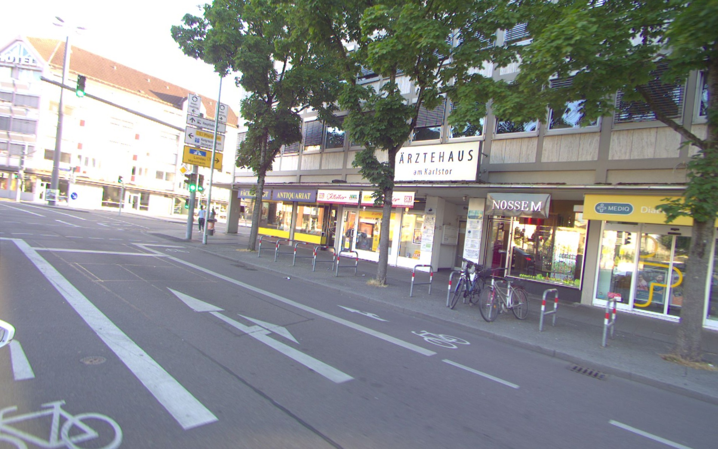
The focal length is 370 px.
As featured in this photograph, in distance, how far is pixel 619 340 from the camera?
7.31 meters

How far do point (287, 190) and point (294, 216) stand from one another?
7.72 feet

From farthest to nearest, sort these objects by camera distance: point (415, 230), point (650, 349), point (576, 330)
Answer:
point (415, 230) > point (576, 330) > point (650, 349)

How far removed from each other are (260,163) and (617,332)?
13282 millimetres

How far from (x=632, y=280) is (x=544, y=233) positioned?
126 inches

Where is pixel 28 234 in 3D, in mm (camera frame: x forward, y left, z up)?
(12709, 11453, 9)

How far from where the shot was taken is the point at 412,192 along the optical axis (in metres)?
13.5

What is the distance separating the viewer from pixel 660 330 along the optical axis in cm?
861

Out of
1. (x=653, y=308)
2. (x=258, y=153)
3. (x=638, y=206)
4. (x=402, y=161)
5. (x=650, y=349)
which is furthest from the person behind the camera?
(x=258, y=153)

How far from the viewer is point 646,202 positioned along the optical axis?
29.1ft

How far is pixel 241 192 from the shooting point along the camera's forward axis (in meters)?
21.4

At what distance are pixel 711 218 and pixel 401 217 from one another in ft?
34.5

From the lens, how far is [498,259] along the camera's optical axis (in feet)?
46.8

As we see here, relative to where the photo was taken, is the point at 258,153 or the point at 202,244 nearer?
the point at 202,244

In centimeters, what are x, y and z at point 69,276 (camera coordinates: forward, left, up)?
(708, 558, -77)

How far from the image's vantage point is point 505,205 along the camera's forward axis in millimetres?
11091

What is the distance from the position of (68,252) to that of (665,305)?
53.1 ft

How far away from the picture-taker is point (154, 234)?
20.0 meters

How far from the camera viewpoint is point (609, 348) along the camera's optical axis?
6575 mm

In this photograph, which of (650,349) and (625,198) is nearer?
(650,349)

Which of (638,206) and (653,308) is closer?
(638,206)

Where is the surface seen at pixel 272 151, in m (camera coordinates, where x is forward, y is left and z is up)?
(15.61, 3.74, 3.37)

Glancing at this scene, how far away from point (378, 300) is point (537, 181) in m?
7.24
